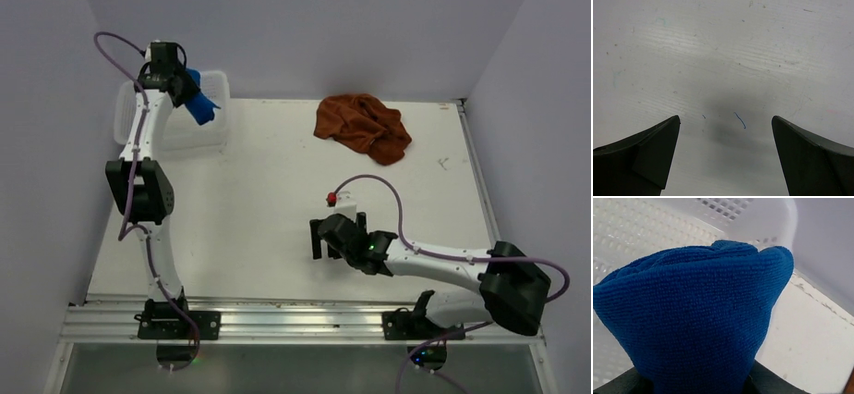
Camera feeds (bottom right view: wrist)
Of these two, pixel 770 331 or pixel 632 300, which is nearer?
pixel 632 300

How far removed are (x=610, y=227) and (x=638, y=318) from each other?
256 mm

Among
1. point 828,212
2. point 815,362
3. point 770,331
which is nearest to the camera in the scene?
point 828,212

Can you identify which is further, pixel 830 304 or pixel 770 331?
pixel 830 304

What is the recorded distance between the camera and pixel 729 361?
8.7cm

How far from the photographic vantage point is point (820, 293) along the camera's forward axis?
0.429 meters

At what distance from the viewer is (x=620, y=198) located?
298mm

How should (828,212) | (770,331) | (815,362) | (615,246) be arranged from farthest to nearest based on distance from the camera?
(815,362) > (770,331) > (615,246) > (828,212)

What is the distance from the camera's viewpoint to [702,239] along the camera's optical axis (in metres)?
0.339

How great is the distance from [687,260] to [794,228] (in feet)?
0.716

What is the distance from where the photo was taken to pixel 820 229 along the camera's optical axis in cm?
30.1

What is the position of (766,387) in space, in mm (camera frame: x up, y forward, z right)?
(-30, 78, 14)

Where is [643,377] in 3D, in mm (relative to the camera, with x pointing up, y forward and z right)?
(-30, 87, -30)

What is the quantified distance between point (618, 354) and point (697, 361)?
0.252 meters

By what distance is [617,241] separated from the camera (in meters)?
0.296

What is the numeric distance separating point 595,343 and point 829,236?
1.040 ft

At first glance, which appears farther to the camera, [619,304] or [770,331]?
[770,331]

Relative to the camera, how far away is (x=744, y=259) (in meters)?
0.086

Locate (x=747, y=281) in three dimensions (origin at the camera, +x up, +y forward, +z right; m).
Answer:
(0.005, 0.085, 0.008)

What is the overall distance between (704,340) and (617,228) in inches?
10.47

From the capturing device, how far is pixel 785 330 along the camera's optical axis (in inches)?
15.70

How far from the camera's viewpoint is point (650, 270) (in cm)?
7.8

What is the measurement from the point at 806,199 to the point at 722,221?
0.377 ft
